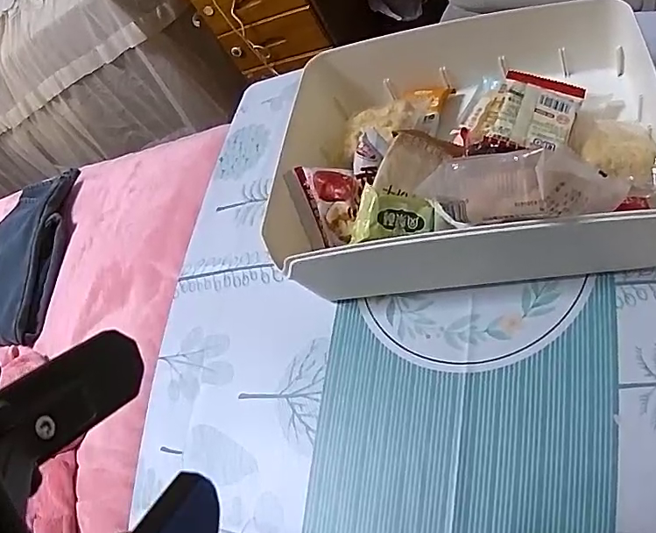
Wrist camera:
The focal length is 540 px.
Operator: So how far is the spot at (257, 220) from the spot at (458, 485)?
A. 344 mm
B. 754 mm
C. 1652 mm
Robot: A
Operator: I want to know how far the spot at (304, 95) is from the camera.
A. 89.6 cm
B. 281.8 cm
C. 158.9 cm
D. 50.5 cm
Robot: D
